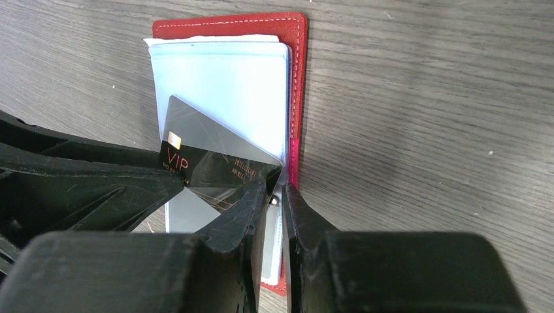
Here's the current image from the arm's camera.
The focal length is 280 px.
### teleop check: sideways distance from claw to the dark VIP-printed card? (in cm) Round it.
3 cm to the left or so.

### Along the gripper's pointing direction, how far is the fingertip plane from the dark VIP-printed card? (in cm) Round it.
Approximately 2 cm.

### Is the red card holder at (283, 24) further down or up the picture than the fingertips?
In the picture, the red card holder at (283, 24) appears further up.

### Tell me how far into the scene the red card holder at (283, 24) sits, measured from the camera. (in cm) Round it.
The depth is 13 cm.

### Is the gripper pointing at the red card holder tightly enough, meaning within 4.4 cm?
No

